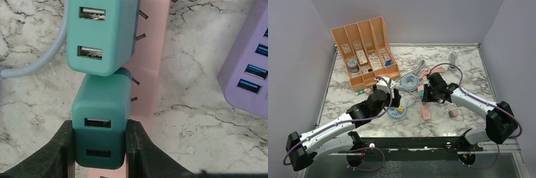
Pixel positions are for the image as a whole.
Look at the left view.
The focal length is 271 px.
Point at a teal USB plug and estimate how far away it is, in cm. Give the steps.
Location: (100, 116)
Edge pixels: (71, 119), (127, 119)
Size in pixels = 127 − 71 = 56 px
Real size ≈ 2.6 cm
Distance from the camera = focal length × real size ÷ size in pixels = 271 × 2.6 ÷ 56 = 12.6 cm
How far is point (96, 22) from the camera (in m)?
0.121
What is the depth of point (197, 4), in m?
0.175
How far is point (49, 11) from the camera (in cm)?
20.3
